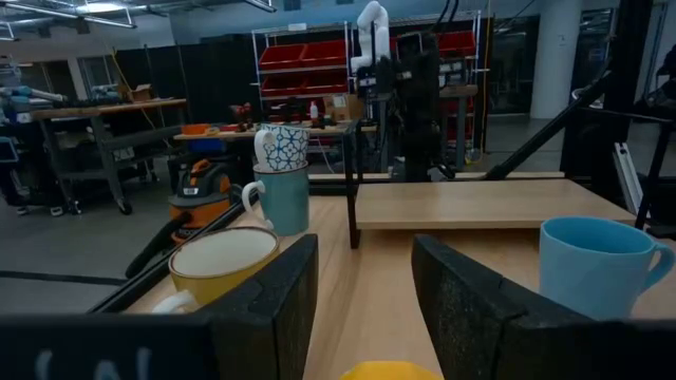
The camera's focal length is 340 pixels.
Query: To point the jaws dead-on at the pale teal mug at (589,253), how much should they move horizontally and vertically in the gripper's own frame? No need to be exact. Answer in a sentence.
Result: To line the gripper up with the pale teal mug at (589,253) in its own frame, it should move 211 millimetres right and 98 millimetres down.
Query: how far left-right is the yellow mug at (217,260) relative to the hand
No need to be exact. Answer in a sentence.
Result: The sideways correction needed to align the end effector with the yellow mug at (217,260) is 115 millimetres left.
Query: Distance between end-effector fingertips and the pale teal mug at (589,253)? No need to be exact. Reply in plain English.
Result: Straight-line range from the fingertips to the pale teal mug at (589,253): 287 millimetres.
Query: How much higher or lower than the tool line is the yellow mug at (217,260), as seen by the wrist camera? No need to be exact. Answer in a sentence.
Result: For the arm to point straight at the yellow mug at (217,260), its up/down shift in the gripper's own frame is 96 millimetres down.
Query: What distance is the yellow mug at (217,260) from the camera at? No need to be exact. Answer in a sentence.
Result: The depth of the yellow mug at (217,260) is 288 millimetres.
